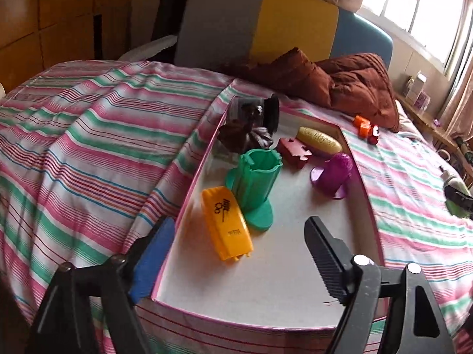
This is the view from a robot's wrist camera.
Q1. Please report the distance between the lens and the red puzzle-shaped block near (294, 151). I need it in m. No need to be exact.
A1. 0.26 m

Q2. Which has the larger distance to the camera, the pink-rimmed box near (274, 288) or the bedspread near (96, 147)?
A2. the bedspread

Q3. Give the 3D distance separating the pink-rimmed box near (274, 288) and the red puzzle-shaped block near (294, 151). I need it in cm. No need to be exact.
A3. 17 cm

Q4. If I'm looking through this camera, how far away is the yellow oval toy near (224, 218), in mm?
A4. 151 mm

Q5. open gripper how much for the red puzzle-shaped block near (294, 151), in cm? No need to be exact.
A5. 5 cm

